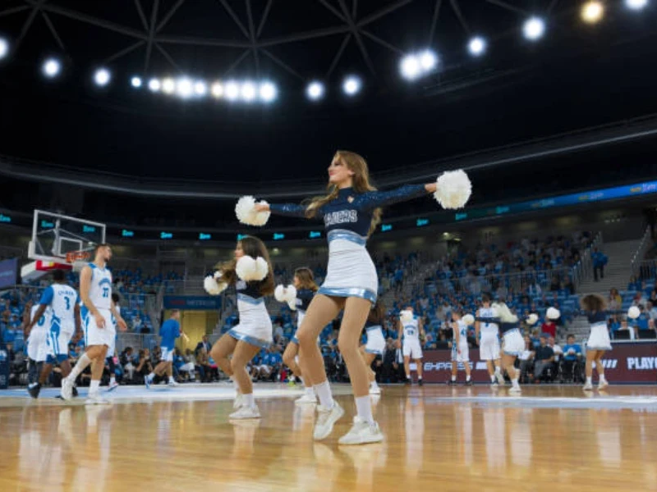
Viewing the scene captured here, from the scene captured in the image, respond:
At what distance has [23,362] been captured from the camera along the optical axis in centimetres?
1874

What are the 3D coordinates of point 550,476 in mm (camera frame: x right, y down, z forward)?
(955, 994, 2630)

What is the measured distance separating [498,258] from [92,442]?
29.3 m

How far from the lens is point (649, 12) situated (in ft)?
81.2

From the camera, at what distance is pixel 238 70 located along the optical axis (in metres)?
33.0

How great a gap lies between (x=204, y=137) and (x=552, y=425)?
33.1 m

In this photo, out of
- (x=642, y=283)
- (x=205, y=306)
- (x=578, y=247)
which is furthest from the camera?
(x=205, y=306)

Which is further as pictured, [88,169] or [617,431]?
[88,169]

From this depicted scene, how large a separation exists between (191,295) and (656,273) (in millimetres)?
24102

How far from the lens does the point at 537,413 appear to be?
6.49 meters

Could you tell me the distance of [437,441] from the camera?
408 cm

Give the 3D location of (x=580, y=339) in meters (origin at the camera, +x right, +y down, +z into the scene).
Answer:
(9.08, 3.36, 22.09)

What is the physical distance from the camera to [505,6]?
26.0m

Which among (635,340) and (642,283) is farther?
(642,283)

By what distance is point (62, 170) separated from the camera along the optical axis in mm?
32833

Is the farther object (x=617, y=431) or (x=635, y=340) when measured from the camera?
(x=635, y=340)

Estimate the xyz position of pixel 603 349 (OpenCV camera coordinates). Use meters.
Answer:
(6.24, 2.36, 13.91)

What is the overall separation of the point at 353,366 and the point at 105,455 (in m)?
1.71

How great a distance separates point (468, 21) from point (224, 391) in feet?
70.3

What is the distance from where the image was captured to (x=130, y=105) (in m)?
33.3

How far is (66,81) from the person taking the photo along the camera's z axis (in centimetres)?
3067

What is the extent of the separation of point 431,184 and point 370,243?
34.4 metres

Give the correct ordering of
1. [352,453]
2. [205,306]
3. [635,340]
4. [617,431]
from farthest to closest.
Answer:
[205,306] → [635,340] → [617,431] → [352,453]
